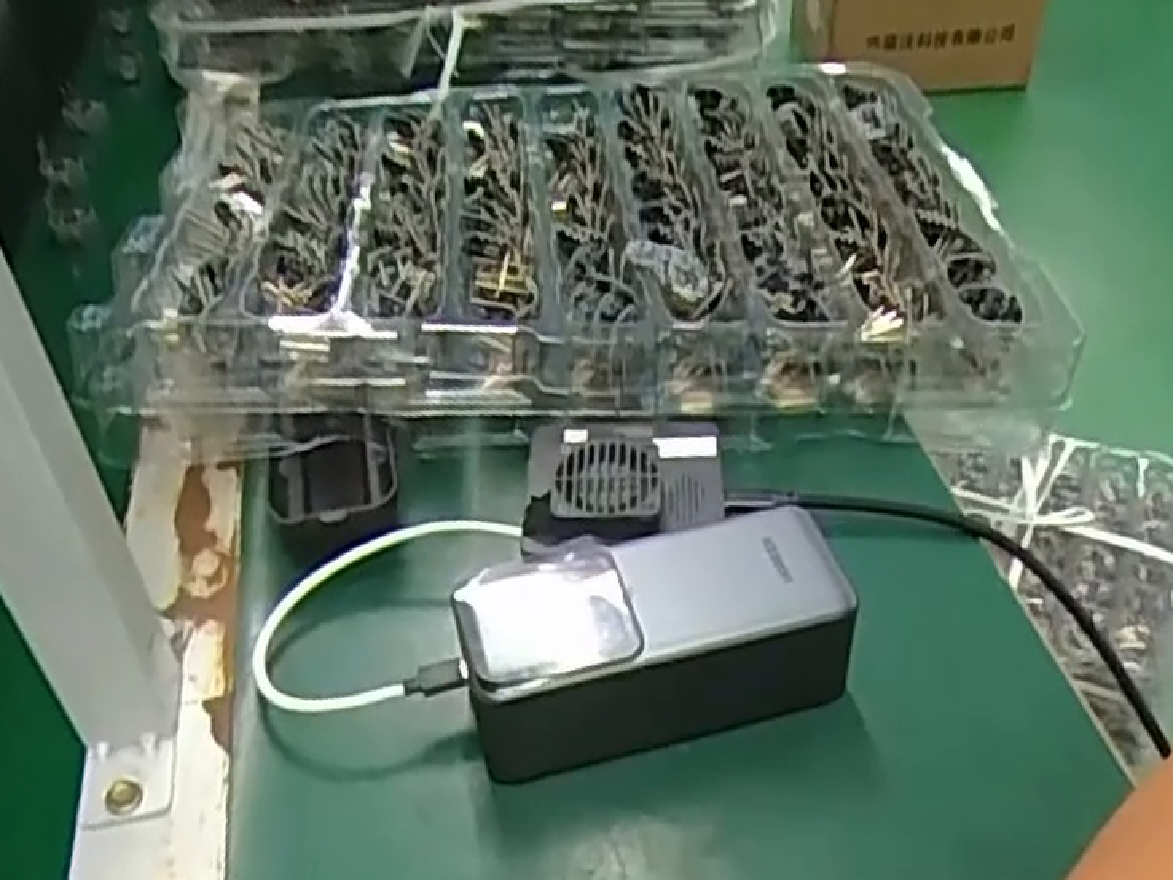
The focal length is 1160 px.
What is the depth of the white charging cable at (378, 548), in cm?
43.1
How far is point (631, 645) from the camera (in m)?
0.377
